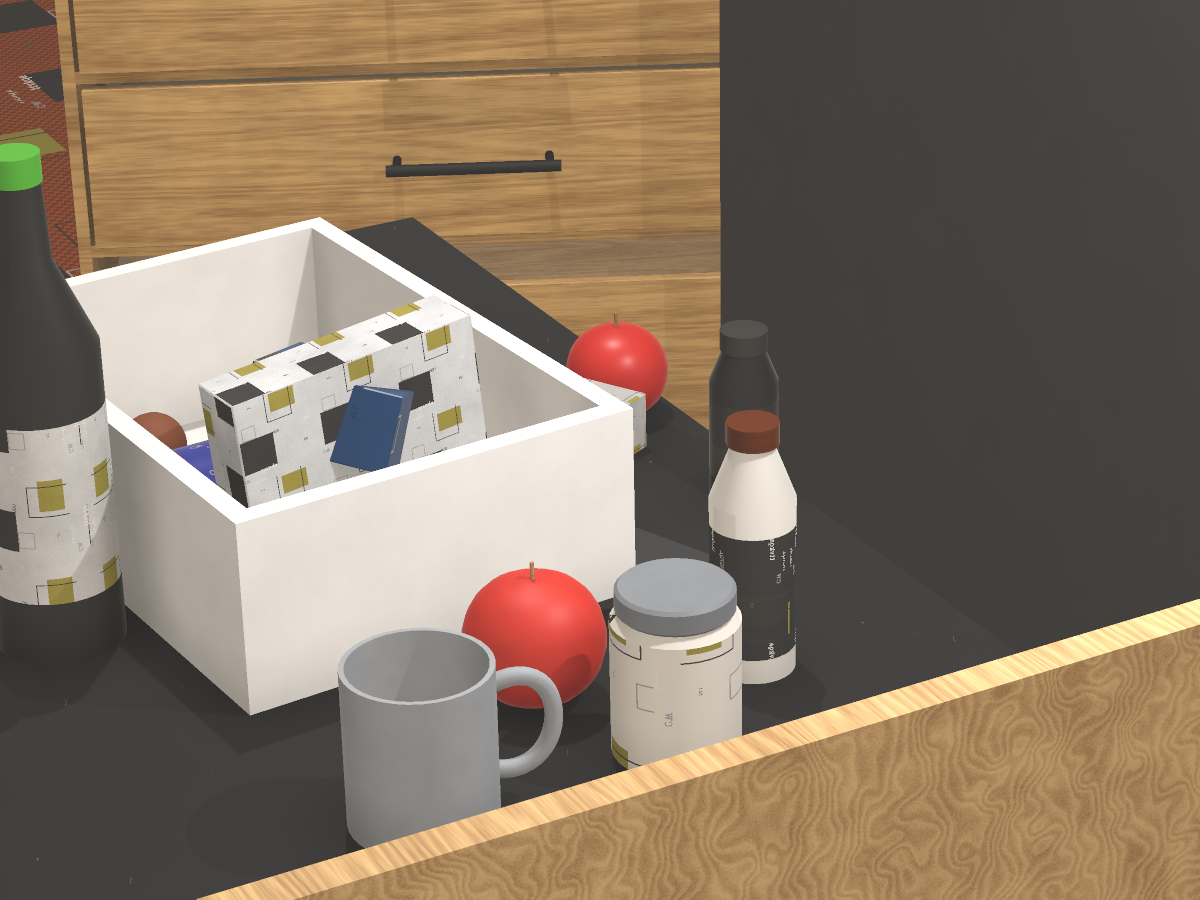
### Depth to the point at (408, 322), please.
190cm, roughly.

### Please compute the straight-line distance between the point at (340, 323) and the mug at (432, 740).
The distance is about 57cm.

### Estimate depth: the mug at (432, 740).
Estimated at 163cm.

